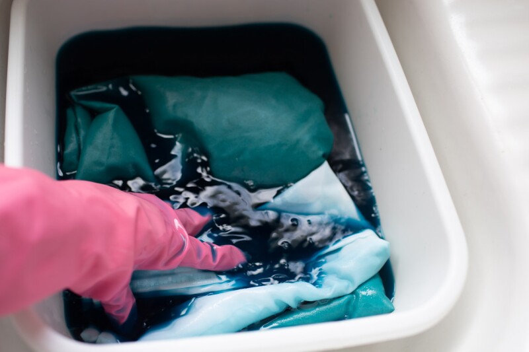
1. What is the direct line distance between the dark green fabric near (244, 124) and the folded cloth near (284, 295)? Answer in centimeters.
19.5 cm
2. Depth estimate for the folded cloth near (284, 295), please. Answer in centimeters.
72.3 cm
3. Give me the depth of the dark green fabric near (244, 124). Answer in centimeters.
80.9 cm
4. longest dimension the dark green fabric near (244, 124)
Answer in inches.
8.9 in
